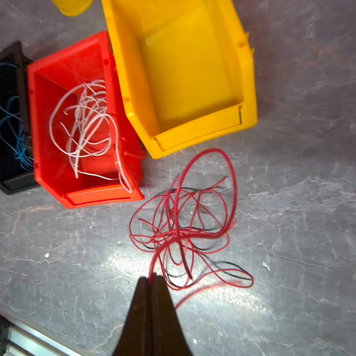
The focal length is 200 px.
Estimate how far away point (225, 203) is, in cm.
24.4
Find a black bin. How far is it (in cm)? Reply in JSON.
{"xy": [1, 182], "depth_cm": 31.7}
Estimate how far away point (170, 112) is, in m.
0.268
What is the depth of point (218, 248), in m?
0.244
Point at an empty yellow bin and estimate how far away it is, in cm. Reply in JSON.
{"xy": [188, 77], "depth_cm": 26.2}
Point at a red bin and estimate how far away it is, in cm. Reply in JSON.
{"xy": [102, 197], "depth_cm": 26.4}
